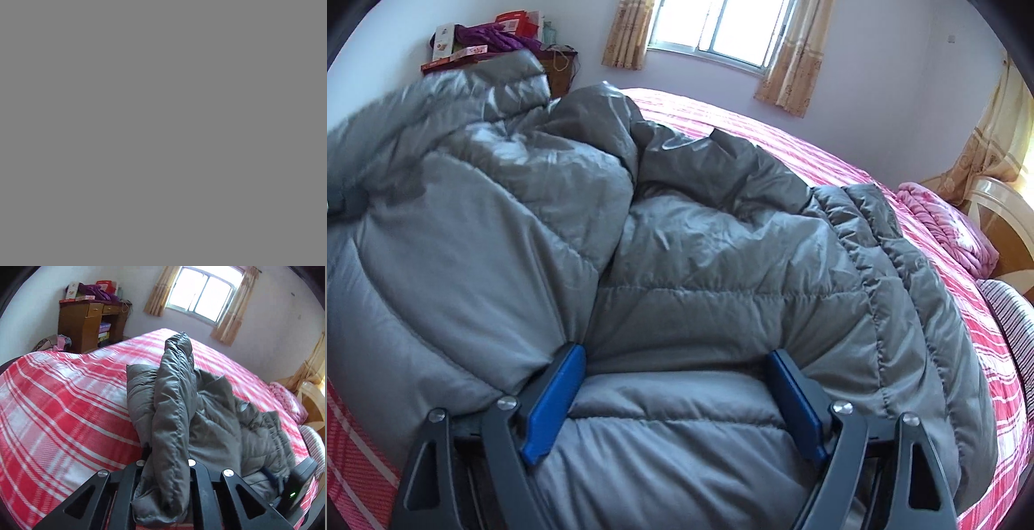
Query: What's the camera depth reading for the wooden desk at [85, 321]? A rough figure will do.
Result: 98 cm
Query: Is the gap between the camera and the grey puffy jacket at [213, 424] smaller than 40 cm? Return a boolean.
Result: true
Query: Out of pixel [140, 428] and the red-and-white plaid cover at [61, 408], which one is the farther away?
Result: the red-and-white plaid cover at [61, 408]
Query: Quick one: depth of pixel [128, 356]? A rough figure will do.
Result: 40 cm
